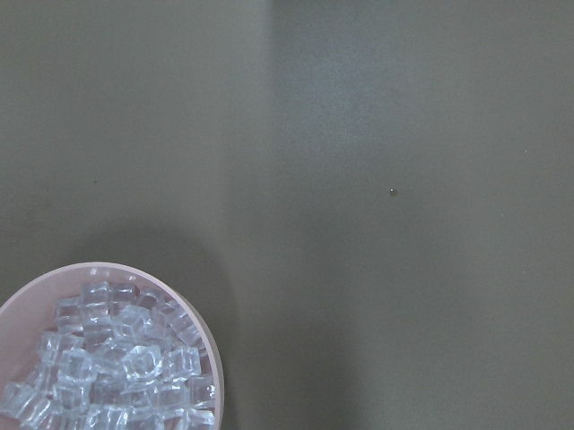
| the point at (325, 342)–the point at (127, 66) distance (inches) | 14.0 |
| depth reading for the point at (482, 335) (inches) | 14.0 |
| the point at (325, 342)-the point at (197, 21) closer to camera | point at (325, 342) |
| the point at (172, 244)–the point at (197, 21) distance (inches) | 9.7 |
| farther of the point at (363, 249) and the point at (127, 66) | point at (127, 66) |
